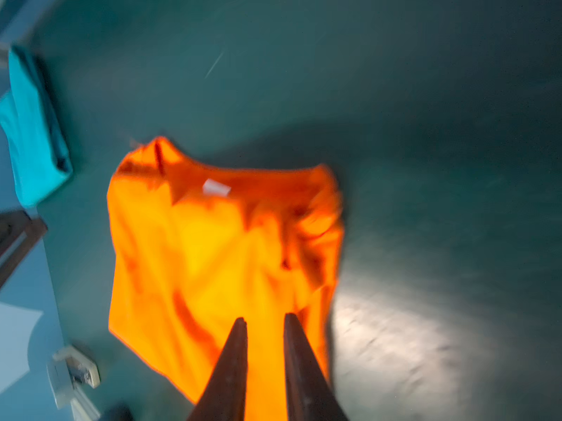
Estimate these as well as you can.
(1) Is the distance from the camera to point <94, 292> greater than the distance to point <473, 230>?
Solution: yes
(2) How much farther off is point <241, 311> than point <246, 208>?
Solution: about 2.3 centimeters
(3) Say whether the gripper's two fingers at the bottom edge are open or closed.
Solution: open
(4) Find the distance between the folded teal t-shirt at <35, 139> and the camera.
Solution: about 33.4 centimeters
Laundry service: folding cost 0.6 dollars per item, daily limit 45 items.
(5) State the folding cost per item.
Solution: The folding cost is 0.6 dollars per item.
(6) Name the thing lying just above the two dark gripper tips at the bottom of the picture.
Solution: orange cloth garment
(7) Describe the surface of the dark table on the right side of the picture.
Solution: It is smooth and dark green-grey, with a soft shine of reflected light toward the lower right.
